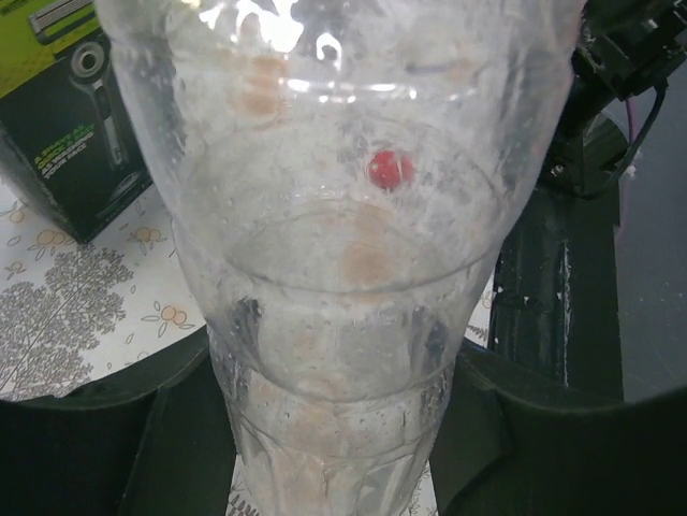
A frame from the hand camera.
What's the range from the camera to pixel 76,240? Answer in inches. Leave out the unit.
10.6
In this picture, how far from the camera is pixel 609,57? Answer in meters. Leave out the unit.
0.344
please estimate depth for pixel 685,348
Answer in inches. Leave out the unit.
14.8
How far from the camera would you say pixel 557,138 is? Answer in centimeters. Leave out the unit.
43.2
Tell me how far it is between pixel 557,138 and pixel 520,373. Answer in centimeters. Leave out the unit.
42.4
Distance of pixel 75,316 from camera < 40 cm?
yep
